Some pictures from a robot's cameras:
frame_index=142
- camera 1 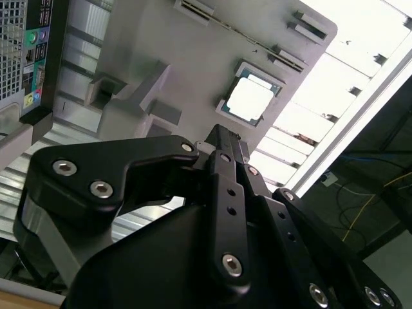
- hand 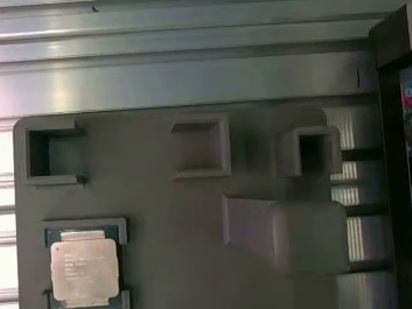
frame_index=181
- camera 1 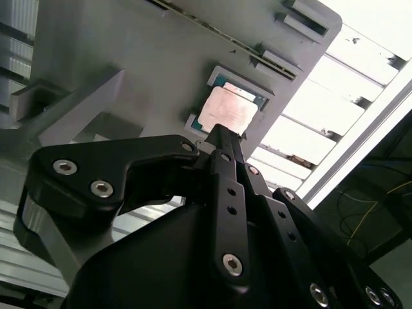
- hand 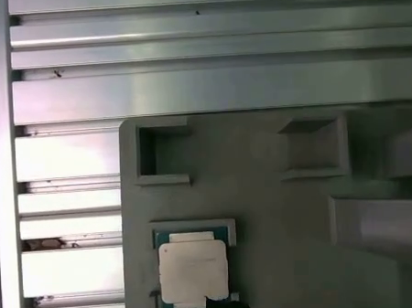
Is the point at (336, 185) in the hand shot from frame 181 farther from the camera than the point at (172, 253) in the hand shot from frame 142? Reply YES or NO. NO.
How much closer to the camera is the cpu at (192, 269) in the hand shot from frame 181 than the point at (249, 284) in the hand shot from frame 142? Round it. 4 in.
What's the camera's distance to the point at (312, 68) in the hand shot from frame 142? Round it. 14 in.
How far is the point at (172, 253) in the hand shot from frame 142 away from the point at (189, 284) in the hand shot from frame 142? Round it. 1 in.
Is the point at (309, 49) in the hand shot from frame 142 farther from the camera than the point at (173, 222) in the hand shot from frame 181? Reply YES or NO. YES.
